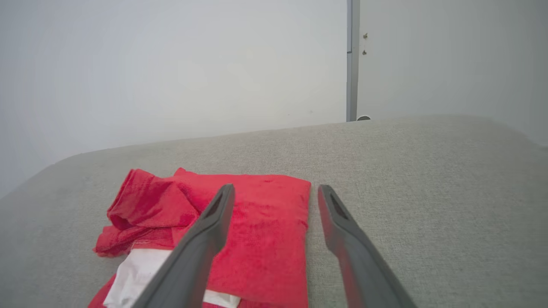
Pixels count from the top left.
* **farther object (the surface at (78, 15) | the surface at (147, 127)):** the surface at (147, 127)
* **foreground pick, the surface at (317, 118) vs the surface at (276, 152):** the surface at (276, 152)
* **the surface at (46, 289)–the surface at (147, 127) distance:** 58.5 centimeters
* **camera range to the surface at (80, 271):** 23.1 centimeters
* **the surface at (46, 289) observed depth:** 22.1 centimeters
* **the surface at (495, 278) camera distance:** 15.5 centimeters
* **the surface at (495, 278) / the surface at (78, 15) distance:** 92.6 centimeters
